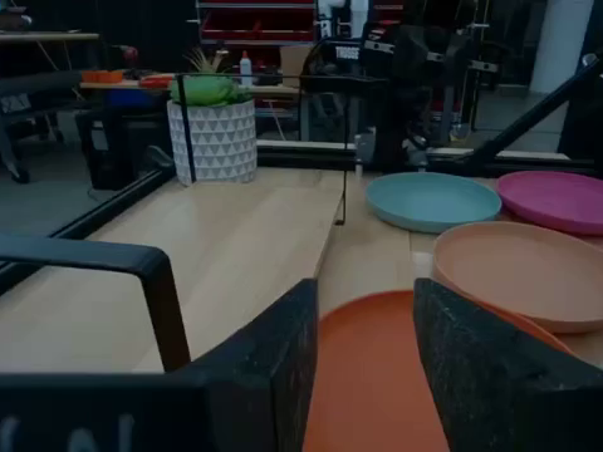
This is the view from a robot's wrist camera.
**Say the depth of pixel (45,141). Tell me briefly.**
Roughly 430.1 centimeters.

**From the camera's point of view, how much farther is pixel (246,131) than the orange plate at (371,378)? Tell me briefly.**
About 37.2 centimeters further away.

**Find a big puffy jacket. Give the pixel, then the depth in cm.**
I can't answer that: there isn't a big puffy jacket in the photo.

